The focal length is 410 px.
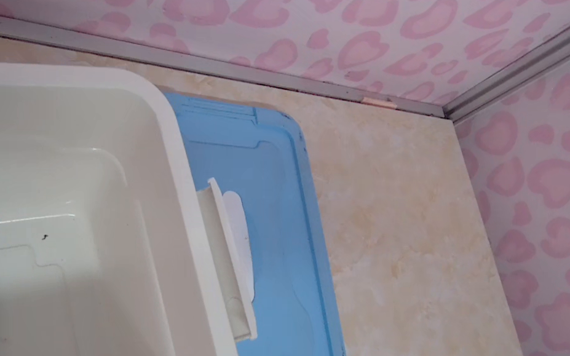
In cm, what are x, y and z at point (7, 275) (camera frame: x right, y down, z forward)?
(-22.6, 7.4, 30.7)

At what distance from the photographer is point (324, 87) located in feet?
2.119

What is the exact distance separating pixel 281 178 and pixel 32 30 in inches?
12.15

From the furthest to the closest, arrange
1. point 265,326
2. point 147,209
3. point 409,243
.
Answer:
point 409,243 > point 265,326 > point 147,209

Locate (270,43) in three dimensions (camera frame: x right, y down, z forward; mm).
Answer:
(-22, -161, 553)

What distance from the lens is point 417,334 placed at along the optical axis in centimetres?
55.6

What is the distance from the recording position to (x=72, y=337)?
12.47 inches

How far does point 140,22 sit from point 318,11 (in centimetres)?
21.1

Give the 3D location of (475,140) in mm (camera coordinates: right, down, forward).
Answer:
(344, -61, 818)

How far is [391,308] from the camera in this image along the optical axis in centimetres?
54.6

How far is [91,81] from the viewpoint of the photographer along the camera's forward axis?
23.4 cm

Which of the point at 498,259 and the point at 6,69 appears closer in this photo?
the point at 6,69

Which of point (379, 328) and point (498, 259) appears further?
point (498, 259)

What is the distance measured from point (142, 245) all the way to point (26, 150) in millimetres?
96

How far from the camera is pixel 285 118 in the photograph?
53.1 cm

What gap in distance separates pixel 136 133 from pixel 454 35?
1.713ft

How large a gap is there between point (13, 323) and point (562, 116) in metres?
0.786

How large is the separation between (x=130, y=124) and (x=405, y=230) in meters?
0.456

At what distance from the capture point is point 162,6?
45.5cm

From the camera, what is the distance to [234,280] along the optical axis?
24.3 cm

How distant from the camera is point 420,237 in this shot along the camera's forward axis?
628mm

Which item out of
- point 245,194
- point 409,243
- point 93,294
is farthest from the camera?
point 409,243

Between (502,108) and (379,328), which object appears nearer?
(379,328)
